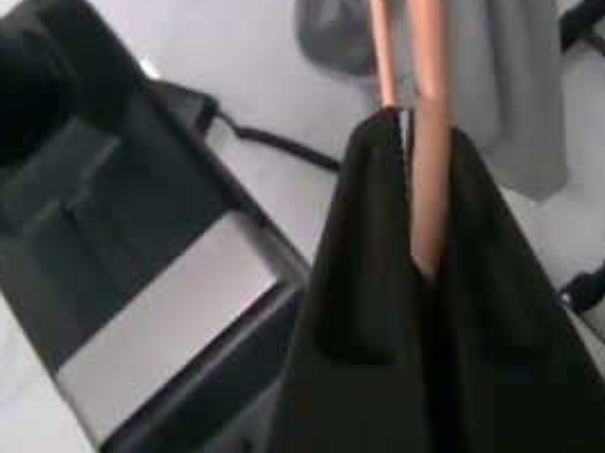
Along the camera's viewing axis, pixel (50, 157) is 46.0 centimetres out.
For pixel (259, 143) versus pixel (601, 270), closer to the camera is pixel (601, 270).
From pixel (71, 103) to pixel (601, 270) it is 82.0 centimetres.
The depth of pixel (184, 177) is 43.1 centimetres.
